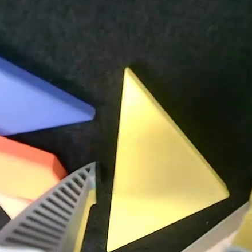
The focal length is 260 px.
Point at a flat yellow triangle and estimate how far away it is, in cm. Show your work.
Location: (154, 167)
Edge pixels: (115, 159), (213, 169)
Span in the image = √((213 - 115)² + (169 - 159)²) = 99 px
Actual span ≈ 3.9 cm
Depth = focal length × actual span / span in the image = 260 × 3.9 / 99 = 10.2 cm
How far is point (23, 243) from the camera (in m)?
0.080
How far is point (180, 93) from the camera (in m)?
0.091
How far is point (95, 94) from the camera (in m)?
0.093
